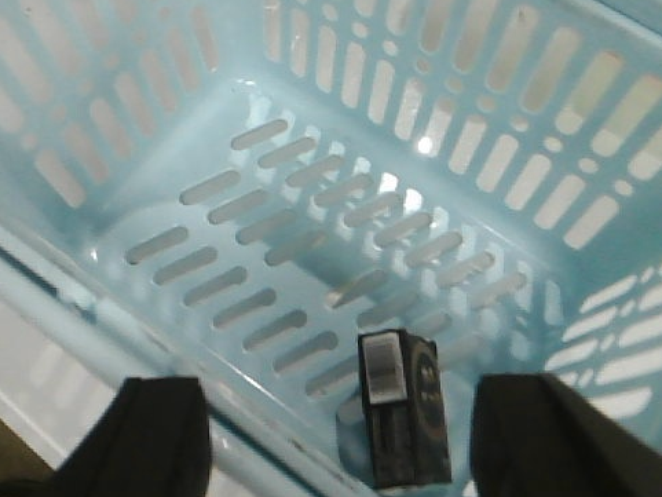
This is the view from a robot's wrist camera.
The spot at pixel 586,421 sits 9.2 cm from the camera.
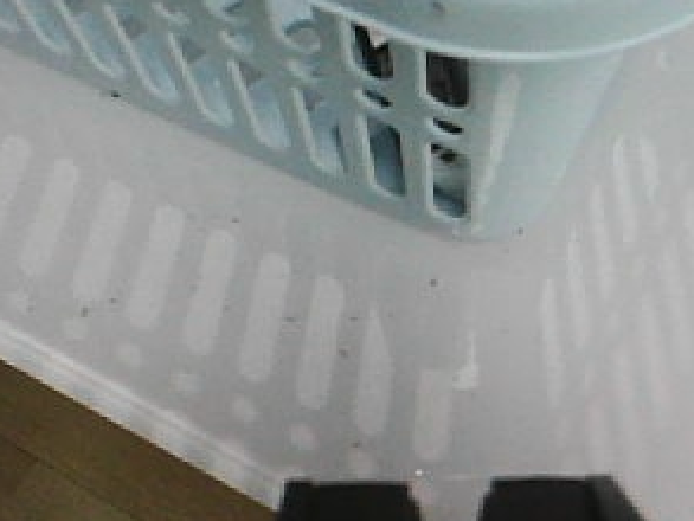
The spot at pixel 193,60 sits 33.3 cm from the camera.
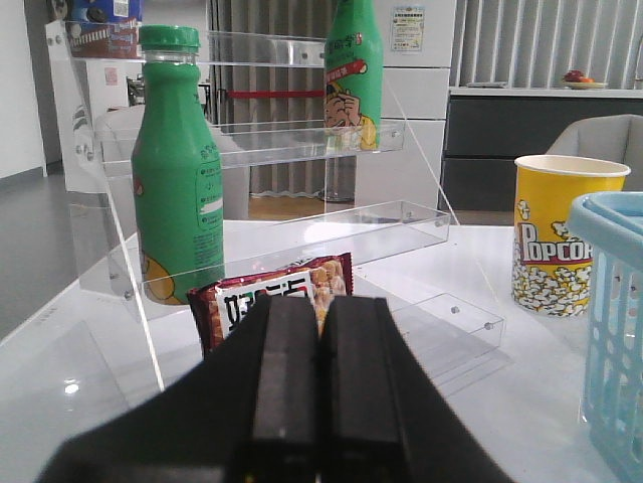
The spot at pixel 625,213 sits 39.1 cm from the camera.
